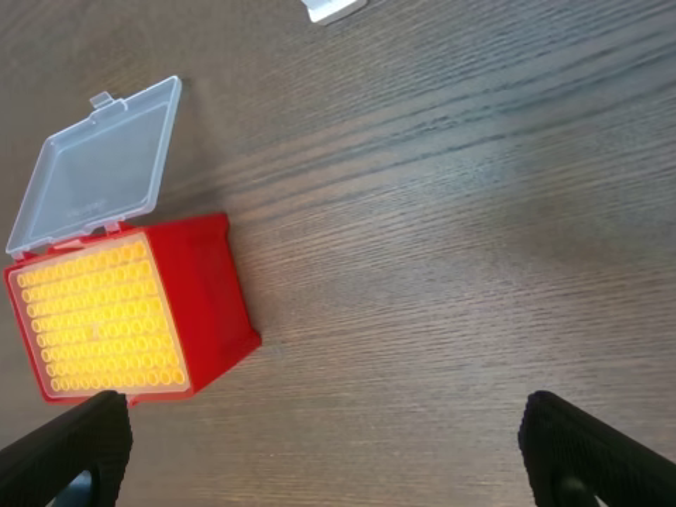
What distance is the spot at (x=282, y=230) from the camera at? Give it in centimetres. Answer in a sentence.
The range from the camera to the spot at (x=282, y=230) is 25.0 centimetres.
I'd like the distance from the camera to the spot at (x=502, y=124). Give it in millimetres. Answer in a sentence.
Relative to the camera, the spot at (x=502, y=124) sits at a depth of 197 millimetres.
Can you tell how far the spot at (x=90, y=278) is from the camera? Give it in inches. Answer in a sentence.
The spot at (x=90, y=278) appears at a camera distance of 9.2 inches.
